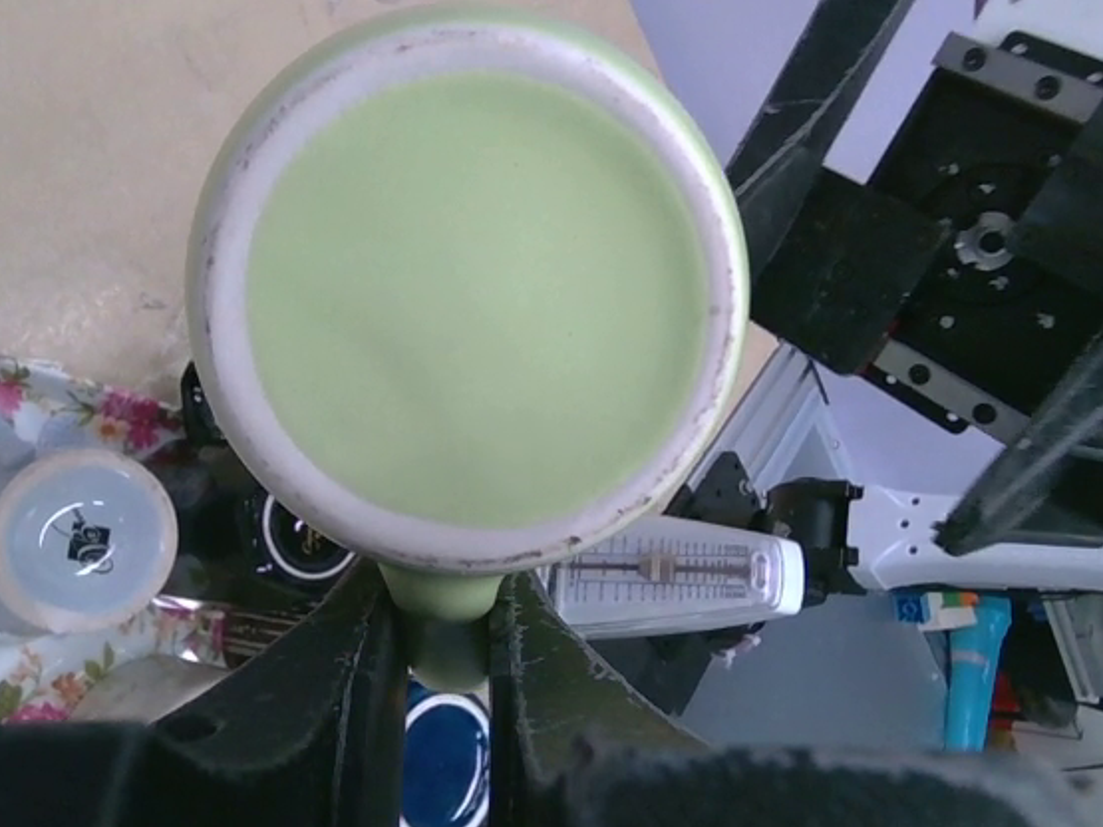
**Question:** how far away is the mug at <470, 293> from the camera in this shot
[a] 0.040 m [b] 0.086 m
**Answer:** [b] 0.086 m

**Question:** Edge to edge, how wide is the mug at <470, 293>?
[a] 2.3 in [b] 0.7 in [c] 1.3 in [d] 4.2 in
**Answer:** [a] 2.3 in

